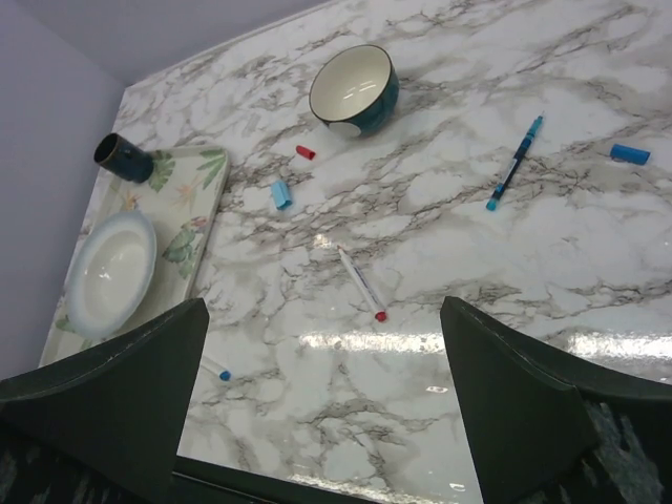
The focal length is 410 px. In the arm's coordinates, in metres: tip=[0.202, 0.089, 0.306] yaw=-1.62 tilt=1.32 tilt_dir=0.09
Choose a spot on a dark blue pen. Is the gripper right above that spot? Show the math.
Dark blue pen: pixel (530, 135)
Where the gripper would land: (480, 384)
Offset right in the picture ≈ 0.090 m
Offset up in the picture ≈ 0.248 m
Picture right, in the arm's axes = (cos(yaw), sin(yaw)) = (cos(-1.62), sin(-1.62)) = (-0.049, -0.999)
Picture up, in the arm's axes = (-sin(yaw), cos(yaw)) = (0.999, -0.049)
Move = offset right · picture right + offset up · picture up = 0.090 · (-0.049, -0.999) + 0.248 · (0.999, -0.049) = (0.243, -0.102) m
Target = tip + move = (0.202, 0.089) + (0.243, -0.102) = (0.445, -0.013) m
Length of the move = √(0.243² + (-0.102)²) = 0.264 m
Lined up (within 0.02 m)? 0.264 ≥ 0.02, so no
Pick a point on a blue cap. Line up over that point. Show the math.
Blue cap: pixel (624, 152)
Where the gripper would land: (480, 384)
Offset right in the picture ≈ 0.164 m
Offset up in the picture ≈ 0.200 m
Picture right, in the arm's axes = (cos(yaw), sin(yaw)) = (cos(-1.62), sin(-1.62)) = (-0.049, -0.999)
Picture up, in the arm's axes = (-sin(yaw), cos(yaw)) = (0.999, -0.049)
Move = offset right · picture right + offset up · picture up = 0.164 · (-0.049, -0.999) + 0.200 · (0.999, -0.049) = (0.192, -0.174) m
Target = tip + move = (0.202, 0.089) + (0.192, -0.174) = (0.394, -0.085) m
Length of the move = √(0.192² + (-0.174)²) = 0.259 m
Already lined up (within 0.02 m)? 0.259 ≥ 0.02, so no
